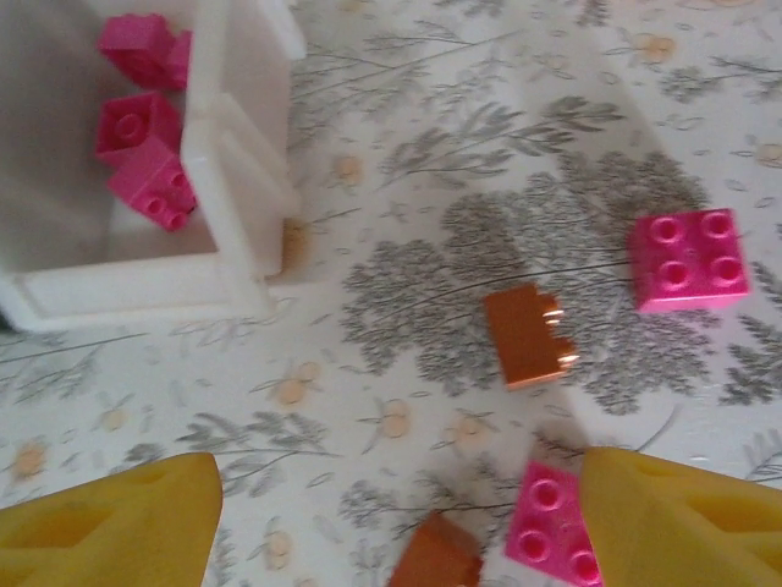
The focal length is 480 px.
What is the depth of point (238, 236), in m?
0.168
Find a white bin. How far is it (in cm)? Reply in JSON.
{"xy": [135, 262], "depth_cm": 18.4}
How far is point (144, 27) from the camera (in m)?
0.232
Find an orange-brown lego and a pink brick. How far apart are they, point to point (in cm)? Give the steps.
Orange-brown lego: pixel (522, 314), depth ~ 16.0 cm
Pink brick: pixel (686, 253), depth ~ 16.2 cm
Offset in the image plane ~ 6.1 cm
Depth offset = 16.2 - 16.0 = 0.2 cm
Total distance = sqrt(offset in the image plane**2 + depth offset**2) = sqrt(6.1**2 + 0.2**2) = 6.1 cm
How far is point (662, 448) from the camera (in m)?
0.168
